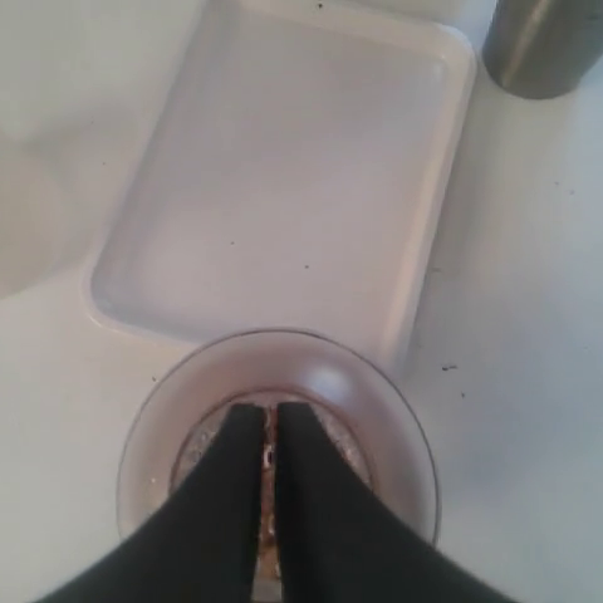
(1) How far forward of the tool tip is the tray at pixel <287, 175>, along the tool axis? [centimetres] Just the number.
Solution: 25.8
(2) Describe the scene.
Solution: A pale rectangular tray lies on a whitish surface, with a round, translucent bowl-like object overlapping its near edge. Dark gripper fingers reach in from the bottom over the round object. Part of a dark grey cylindrical object shows at the top right, and a few small dark specks are scattered about.
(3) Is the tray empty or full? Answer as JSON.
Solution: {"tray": "empty apart from a few tiny specks"}
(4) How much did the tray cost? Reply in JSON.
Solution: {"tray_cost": null, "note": "can't tell from the photo"}
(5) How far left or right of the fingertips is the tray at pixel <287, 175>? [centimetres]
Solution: right: 1.5
